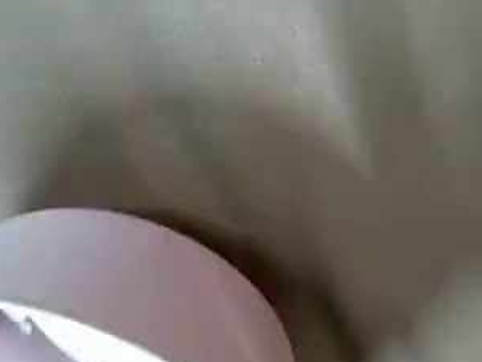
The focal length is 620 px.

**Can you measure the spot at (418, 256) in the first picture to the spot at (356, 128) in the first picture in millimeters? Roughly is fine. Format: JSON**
{"estimate_mm": 36}

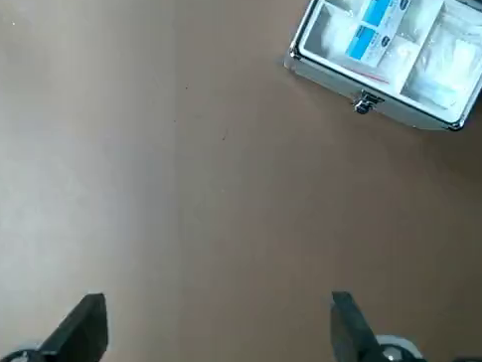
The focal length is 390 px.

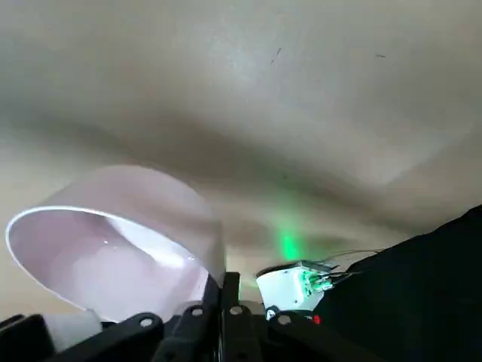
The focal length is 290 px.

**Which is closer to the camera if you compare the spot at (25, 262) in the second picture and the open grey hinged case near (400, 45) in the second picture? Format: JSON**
{"estimate": "open grey hinged case near (400, 45) in the second picture"}

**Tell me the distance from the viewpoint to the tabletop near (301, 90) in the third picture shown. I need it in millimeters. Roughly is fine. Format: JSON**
{"estimate_mm": 308}

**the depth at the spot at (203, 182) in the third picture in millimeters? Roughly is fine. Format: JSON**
{"estimate_mm": 424}

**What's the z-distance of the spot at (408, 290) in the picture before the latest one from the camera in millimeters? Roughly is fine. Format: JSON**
{"estimate_mm": 651}

